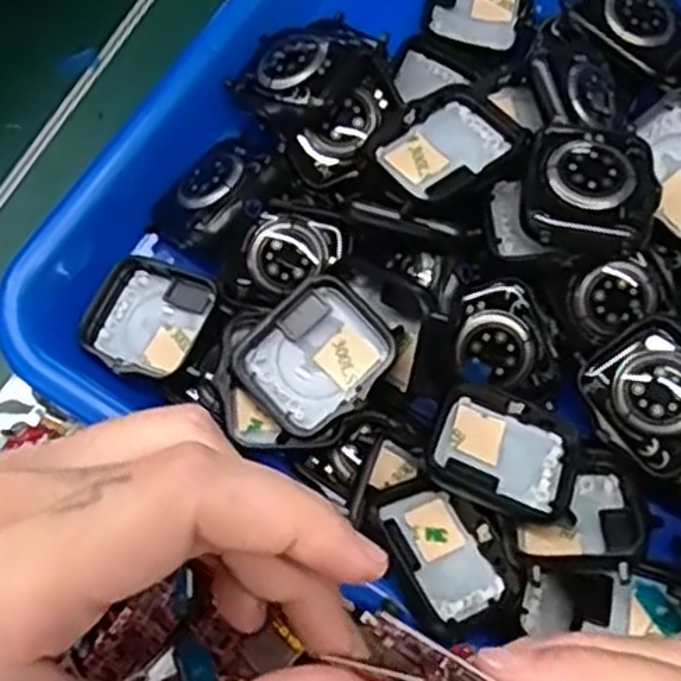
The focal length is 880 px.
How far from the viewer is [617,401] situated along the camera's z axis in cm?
25.7

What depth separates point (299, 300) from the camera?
26.3cm

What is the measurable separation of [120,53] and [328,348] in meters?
0.157

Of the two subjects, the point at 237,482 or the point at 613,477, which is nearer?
the point at 237,482

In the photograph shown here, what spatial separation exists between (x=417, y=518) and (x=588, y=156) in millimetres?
114

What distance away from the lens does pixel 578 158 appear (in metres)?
0.254

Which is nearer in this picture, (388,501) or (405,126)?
(388,501)

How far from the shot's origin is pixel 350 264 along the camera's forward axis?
26.7 cm

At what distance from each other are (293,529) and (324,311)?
11.9 centimetres

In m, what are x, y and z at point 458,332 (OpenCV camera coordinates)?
(0.035, -0.002, 0.264)

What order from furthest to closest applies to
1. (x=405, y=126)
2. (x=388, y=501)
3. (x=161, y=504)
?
(x=405, y=126), (x=388, y=501), (x=161, y=504)

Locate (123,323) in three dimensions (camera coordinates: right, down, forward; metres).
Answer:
(-0.069, -0.006, 0.279)

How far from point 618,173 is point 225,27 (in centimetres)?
13.5

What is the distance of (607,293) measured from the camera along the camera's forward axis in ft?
0.872

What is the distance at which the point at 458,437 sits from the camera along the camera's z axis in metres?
0.259

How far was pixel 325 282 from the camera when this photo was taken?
0.259 metres

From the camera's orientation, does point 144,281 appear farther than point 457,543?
Yes

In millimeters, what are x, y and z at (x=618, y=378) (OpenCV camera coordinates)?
(80, 11, 257)

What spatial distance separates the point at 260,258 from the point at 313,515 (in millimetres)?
133

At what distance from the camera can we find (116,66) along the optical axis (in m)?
0.334

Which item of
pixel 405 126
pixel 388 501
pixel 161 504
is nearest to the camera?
pixel 161 504

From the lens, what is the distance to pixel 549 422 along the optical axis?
0.263 m

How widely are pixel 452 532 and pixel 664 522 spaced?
61 millimetres
